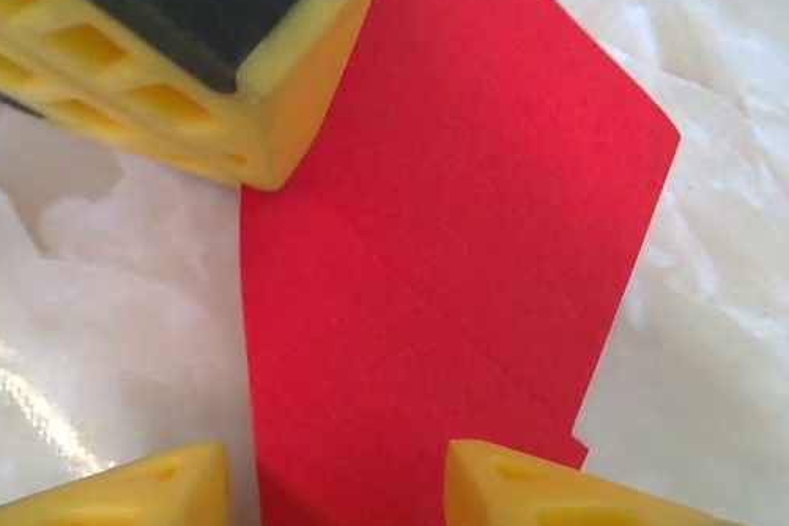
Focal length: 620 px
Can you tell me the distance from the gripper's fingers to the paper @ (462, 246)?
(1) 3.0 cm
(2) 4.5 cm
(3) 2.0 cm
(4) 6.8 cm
4
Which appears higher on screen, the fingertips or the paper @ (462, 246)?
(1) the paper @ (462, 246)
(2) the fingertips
1
